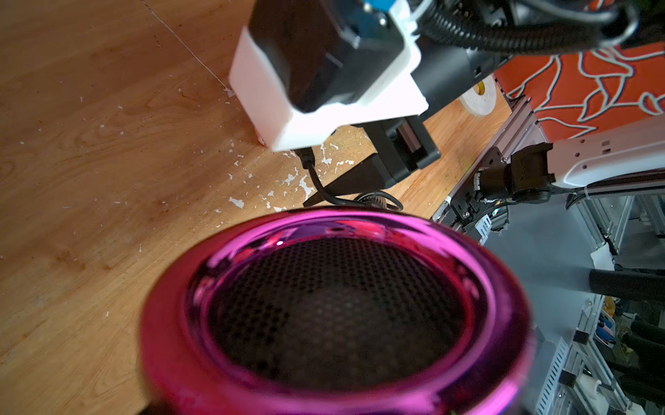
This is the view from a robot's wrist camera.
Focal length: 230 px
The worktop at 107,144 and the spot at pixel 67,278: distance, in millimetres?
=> 136 millimetres
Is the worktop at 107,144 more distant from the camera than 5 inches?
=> yes
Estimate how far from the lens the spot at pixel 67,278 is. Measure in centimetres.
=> 23.5 centimetres
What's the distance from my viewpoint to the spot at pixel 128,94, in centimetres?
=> 27.1 centimetres
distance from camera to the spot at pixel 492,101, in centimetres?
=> 53.8 centimetres
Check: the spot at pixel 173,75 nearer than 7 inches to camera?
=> no
